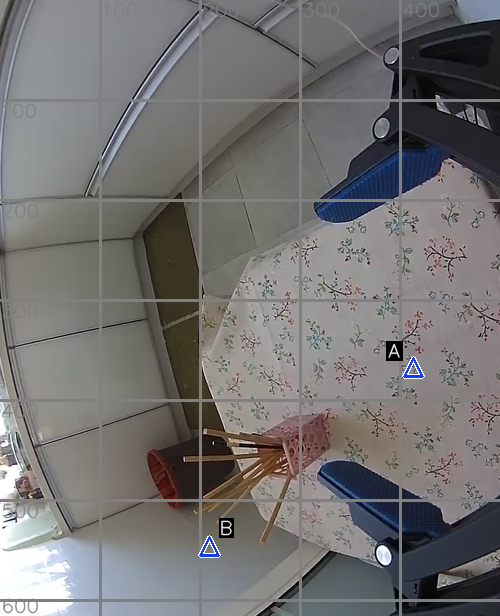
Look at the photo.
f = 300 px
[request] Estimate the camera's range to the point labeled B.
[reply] 0.72 m
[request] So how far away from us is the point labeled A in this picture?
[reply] 0.35 m
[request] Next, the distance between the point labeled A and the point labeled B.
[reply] 0.85 m
